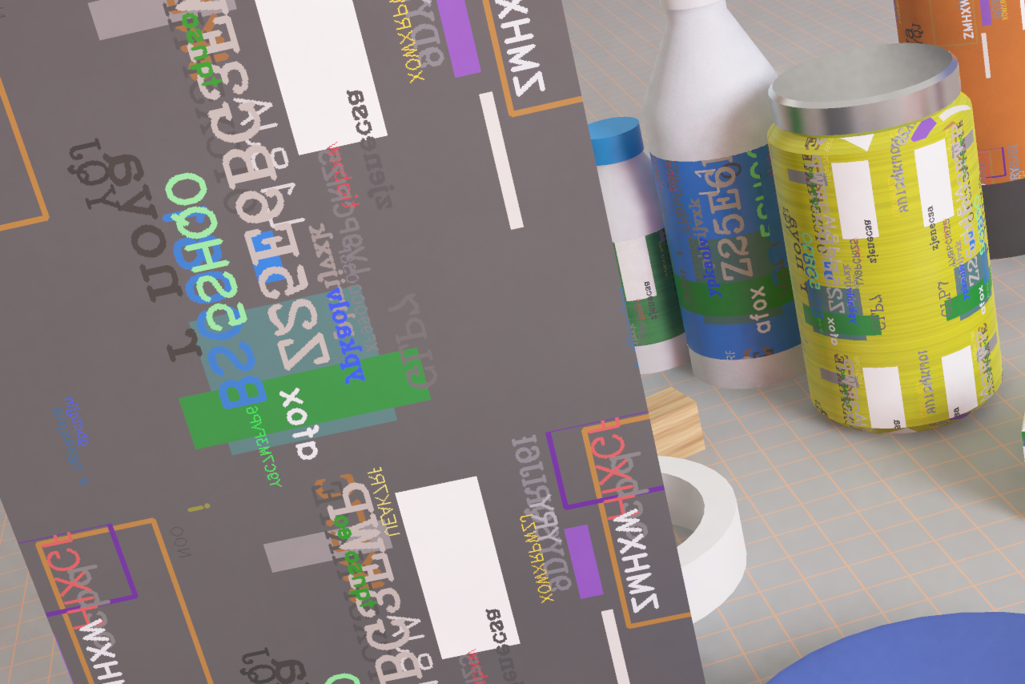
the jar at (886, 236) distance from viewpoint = 26.0in
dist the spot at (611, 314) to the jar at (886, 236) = 8.8in
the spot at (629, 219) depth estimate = 30.6in
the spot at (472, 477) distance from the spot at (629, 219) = 12.1in
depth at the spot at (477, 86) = 17.6in
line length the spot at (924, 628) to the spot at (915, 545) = 3.2in
